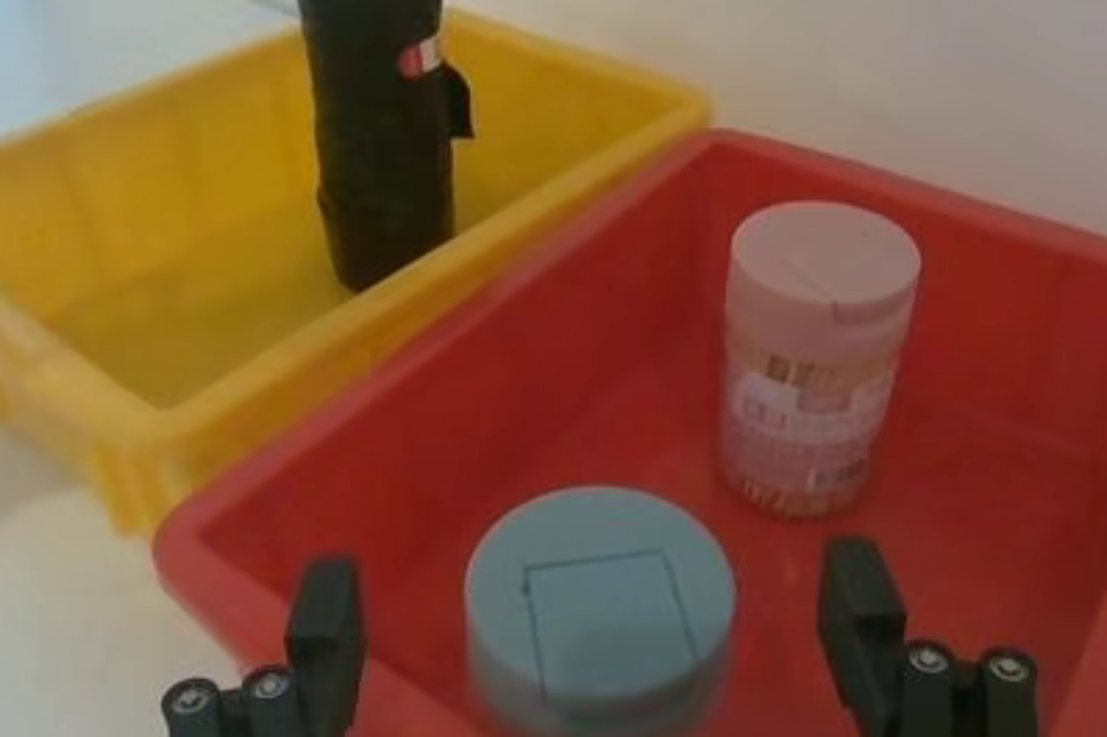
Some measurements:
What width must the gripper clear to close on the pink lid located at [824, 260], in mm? 47 millimeters or so.
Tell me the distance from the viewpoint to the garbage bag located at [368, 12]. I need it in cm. About 34.0 centimeters from the camera.
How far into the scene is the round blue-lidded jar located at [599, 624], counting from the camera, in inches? Roughly 7.5 inches.
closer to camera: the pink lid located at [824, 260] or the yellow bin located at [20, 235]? the pink lid
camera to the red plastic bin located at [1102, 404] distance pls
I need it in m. I'd say 0.326 meters.
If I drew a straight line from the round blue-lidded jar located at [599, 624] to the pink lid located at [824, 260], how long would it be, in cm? My estimate is 13.4 centimeters.
